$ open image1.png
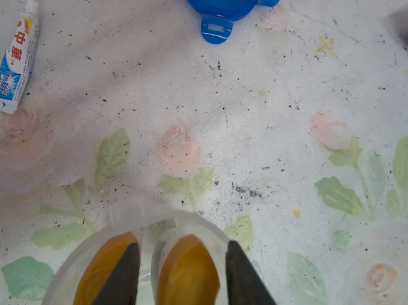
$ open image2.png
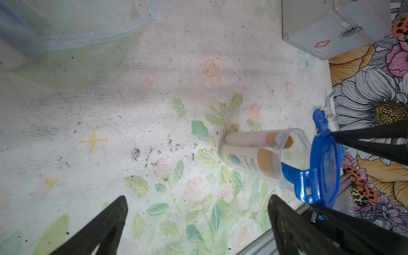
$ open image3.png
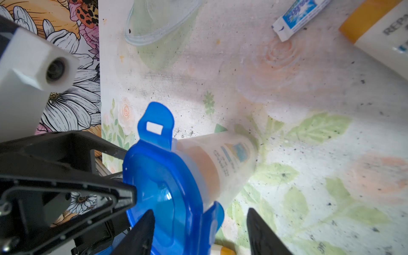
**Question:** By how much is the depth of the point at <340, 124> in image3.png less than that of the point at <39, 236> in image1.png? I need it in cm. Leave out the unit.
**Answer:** 6.7

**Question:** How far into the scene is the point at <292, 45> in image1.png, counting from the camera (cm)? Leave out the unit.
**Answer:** 27.0

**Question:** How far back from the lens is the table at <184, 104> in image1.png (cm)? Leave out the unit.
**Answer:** 24.4

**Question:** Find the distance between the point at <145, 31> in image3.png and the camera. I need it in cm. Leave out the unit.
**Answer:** 31.1

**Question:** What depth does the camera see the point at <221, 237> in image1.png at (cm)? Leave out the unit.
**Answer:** 23.6

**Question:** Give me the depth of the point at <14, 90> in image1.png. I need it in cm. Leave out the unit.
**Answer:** 20.9

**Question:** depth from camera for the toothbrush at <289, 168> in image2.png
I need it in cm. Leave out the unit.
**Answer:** 20.7

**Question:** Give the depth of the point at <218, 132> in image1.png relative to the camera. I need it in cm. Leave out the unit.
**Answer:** 24.8

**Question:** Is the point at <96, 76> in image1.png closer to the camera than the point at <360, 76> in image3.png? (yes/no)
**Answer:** No.

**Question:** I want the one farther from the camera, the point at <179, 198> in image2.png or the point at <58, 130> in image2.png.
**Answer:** point at <179, 198> in image2.png

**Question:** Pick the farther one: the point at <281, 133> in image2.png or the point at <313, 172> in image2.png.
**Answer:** point at <281, 133> in image2.png

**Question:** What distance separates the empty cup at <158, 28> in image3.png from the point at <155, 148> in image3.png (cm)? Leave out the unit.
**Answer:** 27.9

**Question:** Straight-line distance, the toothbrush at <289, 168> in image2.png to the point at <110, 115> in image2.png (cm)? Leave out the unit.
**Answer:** 27.4

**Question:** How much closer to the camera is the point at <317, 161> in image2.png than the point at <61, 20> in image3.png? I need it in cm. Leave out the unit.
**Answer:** 25.7

